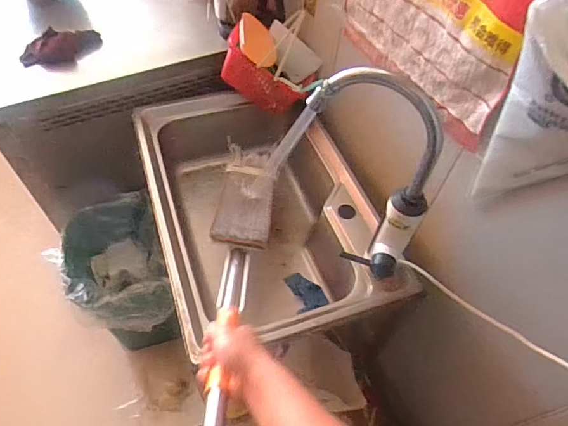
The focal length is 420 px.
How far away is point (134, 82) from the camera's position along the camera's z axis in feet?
3.36

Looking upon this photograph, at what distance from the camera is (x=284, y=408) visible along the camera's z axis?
0.45 metres

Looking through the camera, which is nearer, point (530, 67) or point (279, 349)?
point (530, 67)

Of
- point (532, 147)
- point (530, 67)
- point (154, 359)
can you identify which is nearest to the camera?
point (530, 67)

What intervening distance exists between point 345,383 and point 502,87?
0.78 m

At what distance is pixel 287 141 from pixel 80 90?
1.906ft

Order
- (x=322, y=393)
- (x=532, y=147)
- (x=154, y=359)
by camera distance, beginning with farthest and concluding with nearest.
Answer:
(x=154, y=359) > (x=322, y=393) > (x=532, y=147)

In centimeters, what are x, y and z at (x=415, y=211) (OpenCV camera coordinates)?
(20.7, -0.2, 66.6)

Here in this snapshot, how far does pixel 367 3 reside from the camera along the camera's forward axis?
80.9 cm

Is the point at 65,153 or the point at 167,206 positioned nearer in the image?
the point at 167,206

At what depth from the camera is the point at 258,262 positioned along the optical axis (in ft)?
3.27

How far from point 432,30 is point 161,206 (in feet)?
2.00

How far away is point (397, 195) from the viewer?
67.7 centimetres

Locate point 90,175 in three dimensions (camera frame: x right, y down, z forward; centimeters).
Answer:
(-55.7, -10.6, 117.1)

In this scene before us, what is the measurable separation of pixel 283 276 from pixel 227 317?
40.0 cm

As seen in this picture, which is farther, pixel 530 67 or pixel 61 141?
pixel 61 141

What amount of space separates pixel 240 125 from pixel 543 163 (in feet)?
2.40

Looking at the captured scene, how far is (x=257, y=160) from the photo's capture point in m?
0.99

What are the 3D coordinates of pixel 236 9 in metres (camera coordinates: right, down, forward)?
(-0.125, -0.533, 1.082)

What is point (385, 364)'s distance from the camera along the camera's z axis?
1.29 m

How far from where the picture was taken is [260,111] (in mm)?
1092

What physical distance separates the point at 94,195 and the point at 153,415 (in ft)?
2.38

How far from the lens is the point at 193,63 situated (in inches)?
41.73
